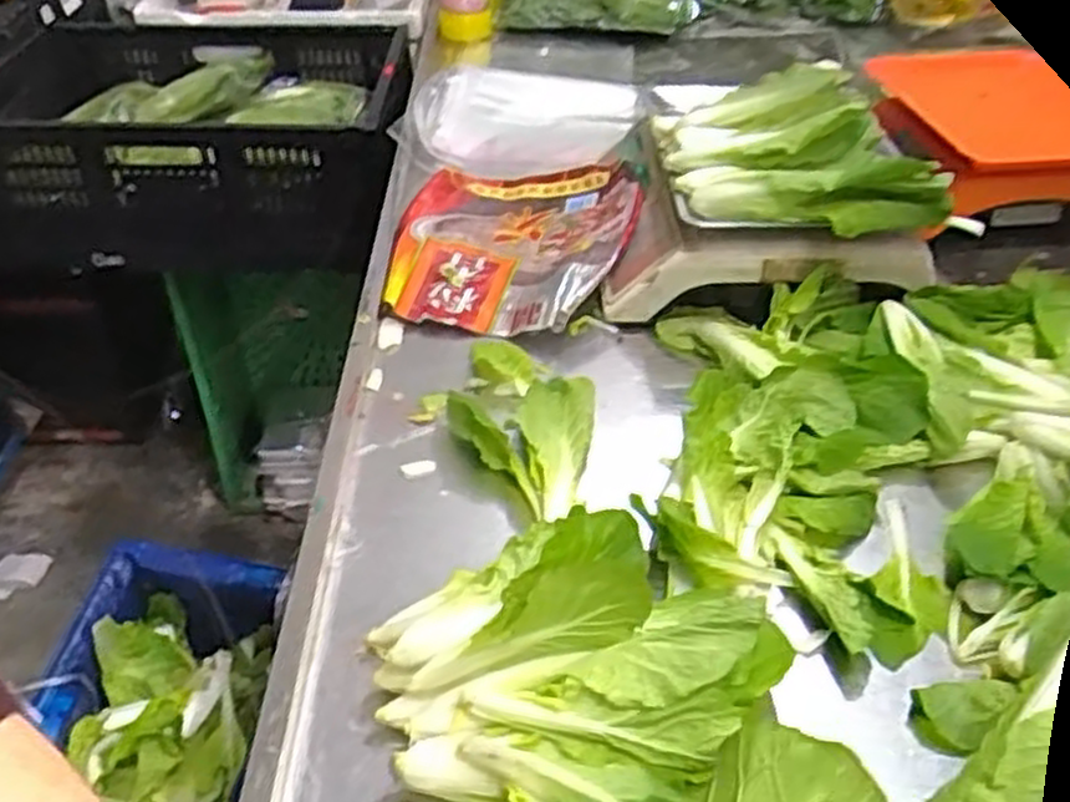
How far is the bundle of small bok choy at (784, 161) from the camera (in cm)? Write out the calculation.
Endpoints: (667, 173), (950, 175)
True size: about 26.9 cm
Apparent size = sqrt((950 - 667)^2 + (175 - 173)^2) = 283 px
Focal length: about 980 px
Depth = focal length * true size / apparent size = 980 * 26.9 / 283 = 93.2 cm
